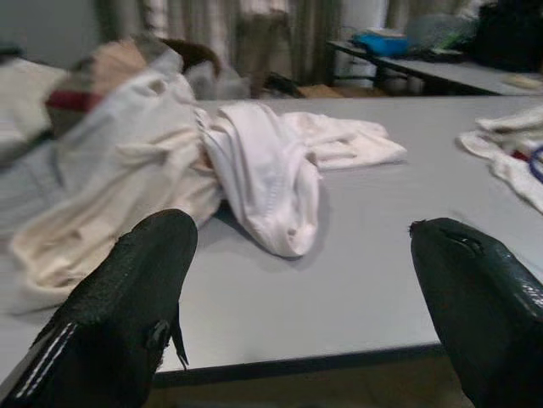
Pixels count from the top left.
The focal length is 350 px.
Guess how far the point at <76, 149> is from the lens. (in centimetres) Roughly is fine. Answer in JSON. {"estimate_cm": 30}
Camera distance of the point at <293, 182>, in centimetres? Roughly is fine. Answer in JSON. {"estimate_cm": 35}
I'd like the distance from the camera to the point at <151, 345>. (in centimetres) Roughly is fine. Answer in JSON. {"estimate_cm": 7}
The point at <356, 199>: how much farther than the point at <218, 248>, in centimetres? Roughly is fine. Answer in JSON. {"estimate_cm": 9}
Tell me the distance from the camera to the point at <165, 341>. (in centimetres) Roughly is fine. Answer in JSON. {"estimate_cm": 8}
